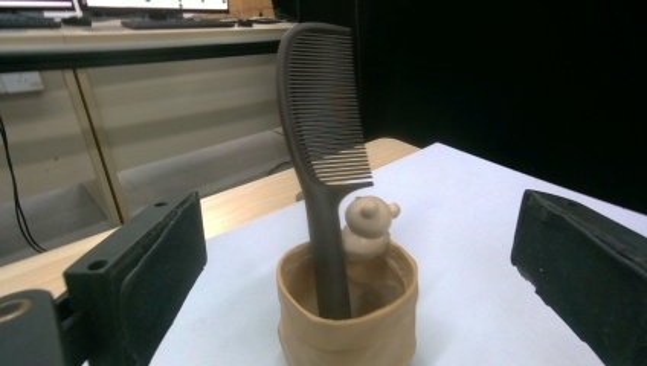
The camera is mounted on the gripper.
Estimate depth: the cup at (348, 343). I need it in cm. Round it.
15 cm.

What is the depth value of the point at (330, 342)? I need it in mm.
153 mm.

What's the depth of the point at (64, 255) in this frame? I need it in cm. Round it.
31 cm.

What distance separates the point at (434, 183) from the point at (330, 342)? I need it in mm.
310 mm.

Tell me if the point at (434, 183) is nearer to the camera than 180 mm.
No.

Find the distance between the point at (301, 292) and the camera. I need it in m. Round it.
0.19 m.

